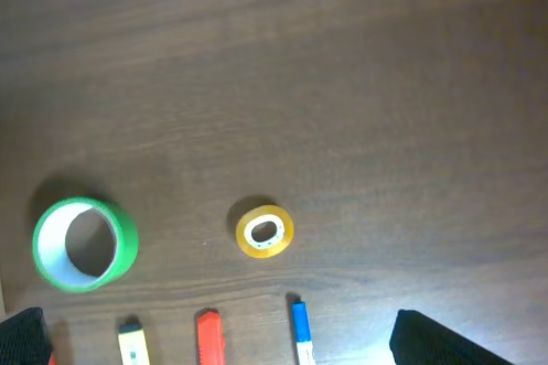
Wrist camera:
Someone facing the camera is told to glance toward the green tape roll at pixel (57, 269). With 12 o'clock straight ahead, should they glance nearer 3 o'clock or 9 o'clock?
3 o'clock
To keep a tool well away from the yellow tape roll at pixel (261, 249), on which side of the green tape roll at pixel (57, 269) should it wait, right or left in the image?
left
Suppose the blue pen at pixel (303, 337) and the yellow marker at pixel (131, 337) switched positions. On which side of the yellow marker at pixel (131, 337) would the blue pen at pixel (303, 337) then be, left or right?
left
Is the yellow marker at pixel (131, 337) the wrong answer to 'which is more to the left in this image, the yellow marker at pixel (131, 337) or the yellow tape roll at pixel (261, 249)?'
no
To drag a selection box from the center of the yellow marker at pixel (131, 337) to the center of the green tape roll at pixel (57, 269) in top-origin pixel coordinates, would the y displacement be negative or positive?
negative
